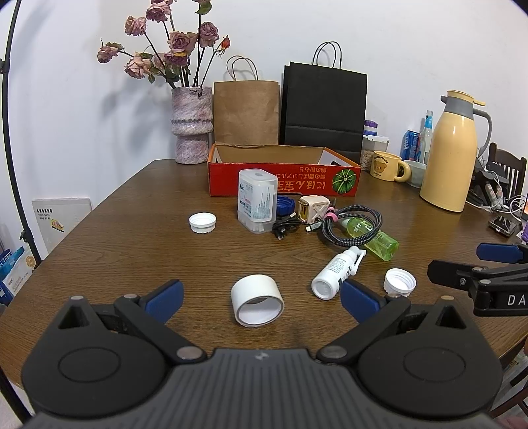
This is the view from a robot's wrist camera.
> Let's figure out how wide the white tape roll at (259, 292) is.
Roughly 4.2 centimetres.
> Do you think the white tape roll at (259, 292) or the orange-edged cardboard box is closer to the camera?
Closer: the white tape roll
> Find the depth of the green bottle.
It's about 30.7 centimetres away.
